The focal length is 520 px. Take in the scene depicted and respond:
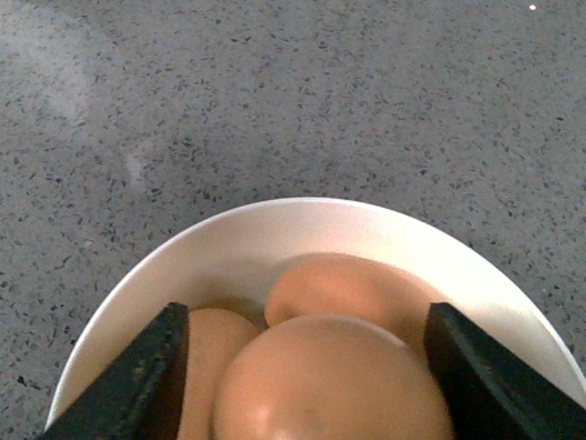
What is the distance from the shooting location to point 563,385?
0.119 metres

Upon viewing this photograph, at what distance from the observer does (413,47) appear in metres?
0.241

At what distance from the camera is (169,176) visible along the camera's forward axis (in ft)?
0.618

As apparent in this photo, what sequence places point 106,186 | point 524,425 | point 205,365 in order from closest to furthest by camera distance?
point 524,425 → point 205,365 → point 106,186

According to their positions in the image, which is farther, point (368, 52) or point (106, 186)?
point (368, 52)

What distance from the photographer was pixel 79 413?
2.69 inches

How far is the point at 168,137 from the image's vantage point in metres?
0.198

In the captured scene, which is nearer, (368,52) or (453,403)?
(453,403)

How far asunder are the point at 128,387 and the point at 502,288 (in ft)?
0.301

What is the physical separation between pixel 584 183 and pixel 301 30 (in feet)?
0.450

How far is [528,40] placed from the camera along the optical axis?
0.252 meters

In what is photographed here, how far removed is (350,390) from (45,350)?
0.115m

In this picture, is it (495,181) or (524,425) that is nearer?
(524,425)

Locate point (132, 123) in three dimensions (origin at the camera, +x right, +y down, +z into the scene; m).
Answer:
(-0.064, -0.039, 0.200)

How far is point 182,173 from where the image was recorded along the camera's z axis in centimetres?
19.0

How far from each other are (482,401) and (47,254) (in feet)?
0.465

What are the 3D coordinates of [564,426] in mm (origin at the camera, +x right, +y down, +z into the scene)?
(35, 27, 70)

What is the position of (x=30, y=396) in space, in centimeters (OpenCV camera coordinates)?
(-7.6, 5.1, 14.5)

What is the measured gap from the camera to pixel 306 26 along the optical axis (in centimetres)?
24.1

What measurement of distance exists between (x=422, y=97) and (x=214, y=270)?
0.451 ft

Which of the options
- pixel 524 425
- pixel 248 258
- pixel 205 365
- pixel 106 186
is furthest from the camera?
pixel 106 186

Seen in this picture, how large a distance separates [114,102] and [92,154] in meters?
0.028

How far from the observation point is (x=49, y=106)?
200 millimetres
